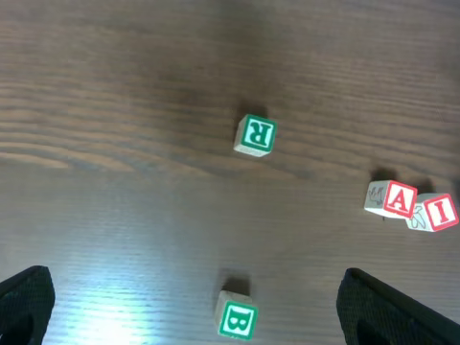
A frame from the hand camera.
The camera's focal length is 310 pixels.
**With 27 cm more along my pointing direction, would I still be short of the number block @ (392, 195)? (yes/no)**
No

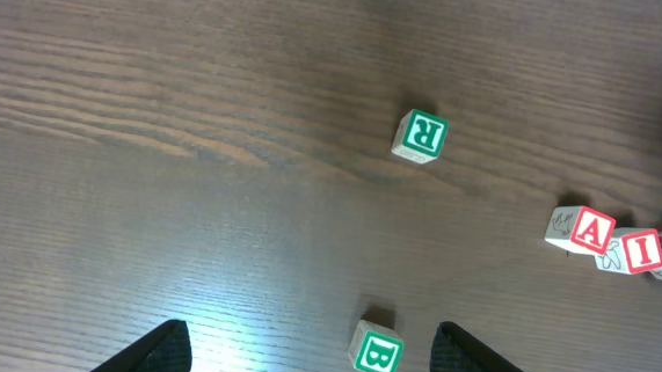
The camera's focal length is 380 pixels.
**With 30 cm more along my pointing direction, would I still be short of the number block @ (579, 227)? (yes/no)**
No

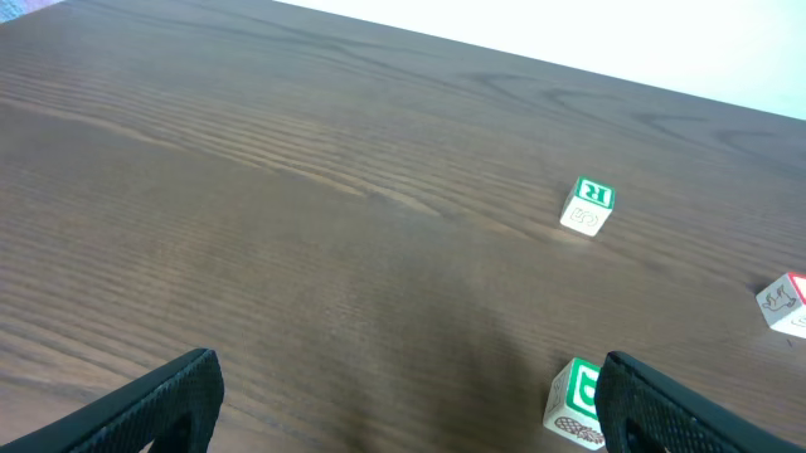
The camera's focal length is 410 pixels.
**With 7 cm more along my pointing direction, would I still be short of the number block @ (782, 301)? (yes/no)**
Yes

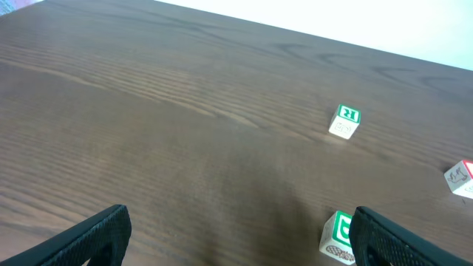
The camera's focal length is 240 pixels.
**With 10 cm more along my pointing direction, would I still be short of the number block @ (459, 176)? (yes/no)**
Yes

